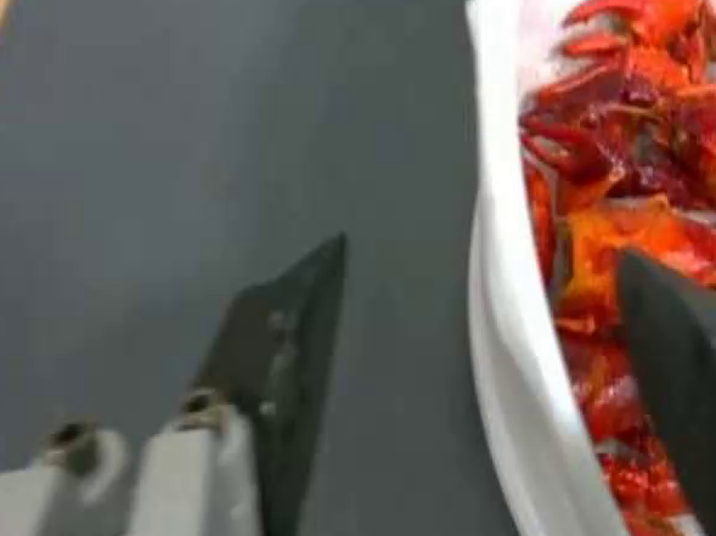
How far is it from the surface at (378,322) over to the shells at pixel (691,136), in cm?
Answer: roughly 10.6 centimeters
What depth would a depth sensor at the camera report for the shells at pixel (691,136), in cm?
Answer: roughly 17.1 centimeters
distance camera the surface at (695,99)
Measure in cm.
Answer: roughly 17.3 centimeters
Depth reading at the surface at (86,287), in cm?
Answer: roughly 18.0 centimeters
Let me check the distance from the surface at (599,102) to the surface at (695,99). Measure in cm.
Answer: roughly 2.9 centimeters
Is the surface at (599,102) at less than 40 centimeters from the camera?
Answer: yes
